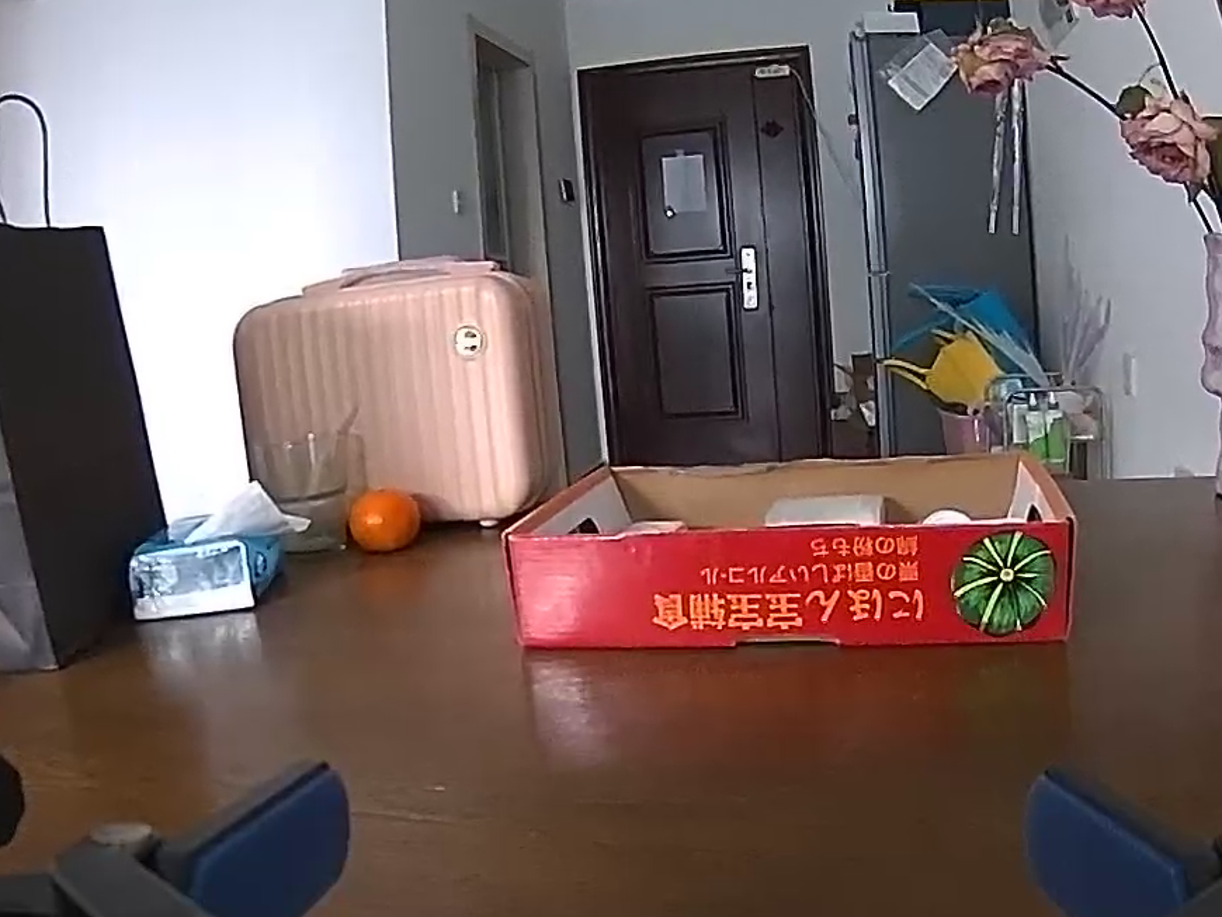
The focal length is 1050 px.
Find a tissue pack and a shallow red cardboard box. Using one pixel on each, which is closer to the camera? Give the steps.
Tissue pack: pixel (177, 575), depth ≈ 72.7 cm
Shallow red cardboard box: pixel (731, 580), depth ≈ 58.1 cm
Comparison: 58.1 < 72.7
Closer to the camera: shallow red cardboard box
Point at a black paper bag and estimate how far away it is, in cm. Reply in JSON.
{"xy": [4, 365], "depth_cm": 59.6}
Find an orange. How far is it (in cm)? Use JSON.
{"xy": [388, 517], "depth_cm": 88.2}
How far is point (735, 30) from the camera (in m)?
4.792
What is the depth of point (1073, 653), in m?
0.537
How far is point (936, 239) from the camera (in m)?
3.284
